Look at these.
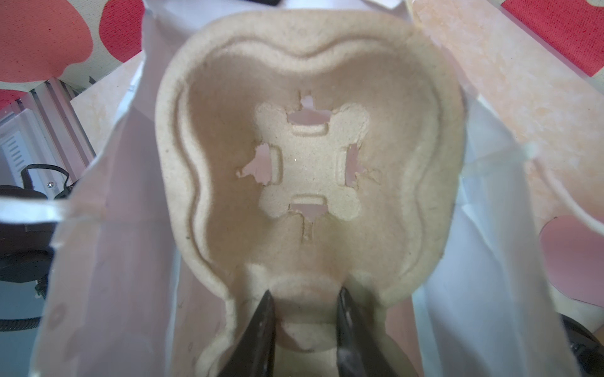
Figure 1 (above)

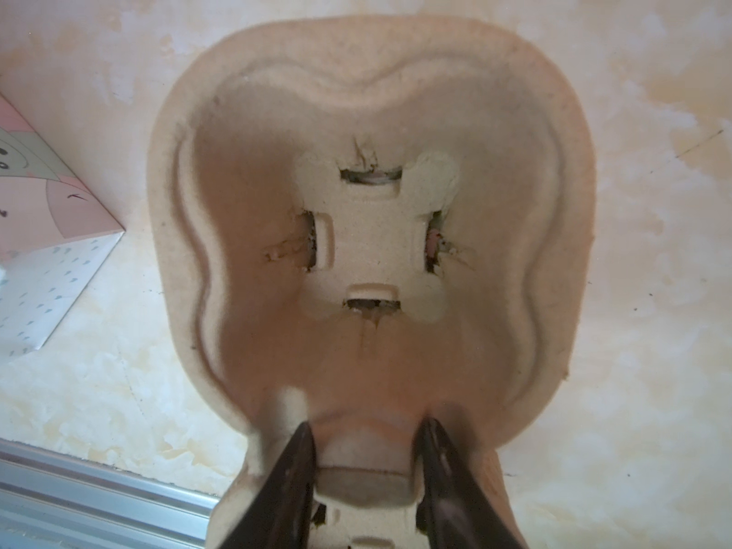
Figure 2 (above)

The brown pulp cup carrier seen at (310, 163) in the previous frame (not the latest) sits 11.8 centimeters from the camera.
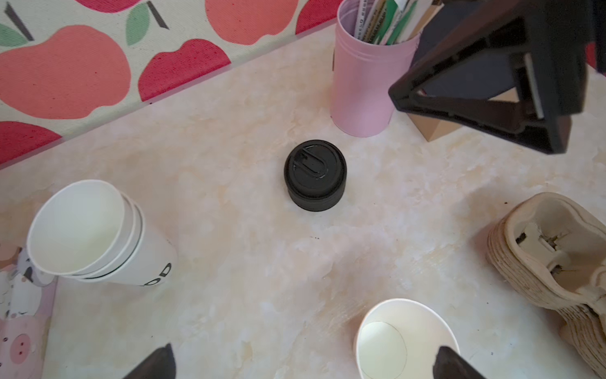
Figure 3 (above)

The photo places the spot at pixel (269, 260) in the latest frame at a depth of 37.9 centimeters.
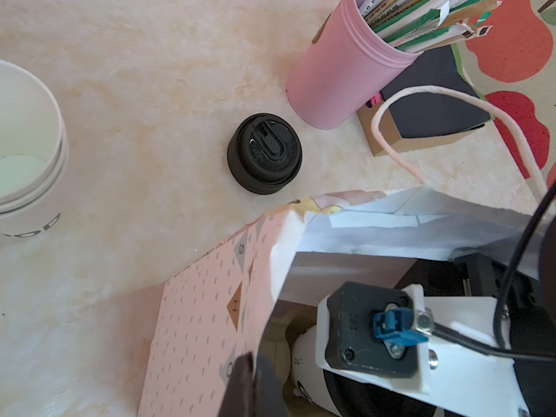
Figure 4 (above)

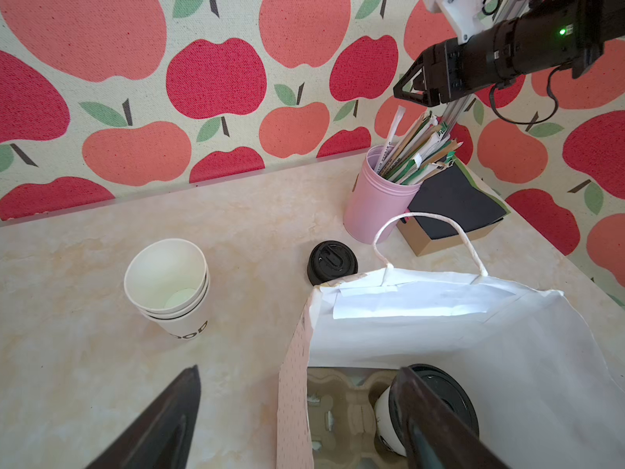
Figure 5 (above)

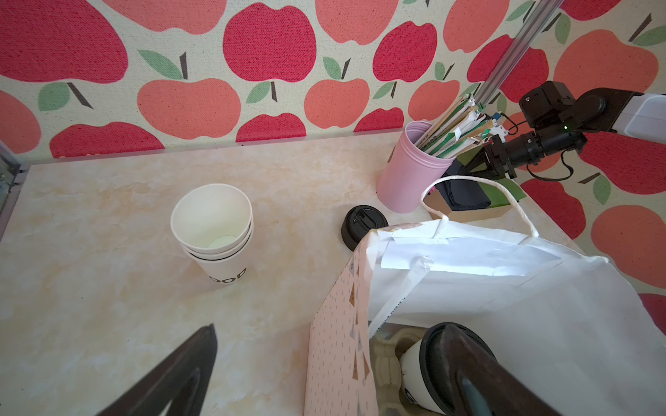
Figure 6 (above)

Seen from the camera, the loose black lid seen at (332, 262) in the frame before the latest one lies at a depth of 46.8 centimeters.
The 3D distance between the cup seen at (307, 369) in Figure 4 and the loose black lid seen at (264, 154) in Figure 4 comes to 21.0 centimeters.
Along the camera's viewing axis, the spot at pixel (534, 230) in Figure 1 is 29.3 centimeters out.
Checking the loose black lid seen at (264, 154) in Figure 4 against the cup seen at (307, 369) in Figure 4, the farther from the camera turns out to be the loose black lid.
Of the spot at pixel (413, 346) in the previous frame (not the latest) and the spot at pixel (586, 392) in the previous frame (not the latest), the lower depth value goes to the spot at pixel (586, 392) in the previous frame (not the latest).
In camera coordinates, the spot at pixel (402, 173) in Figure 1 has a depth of 8.4 centimeters.
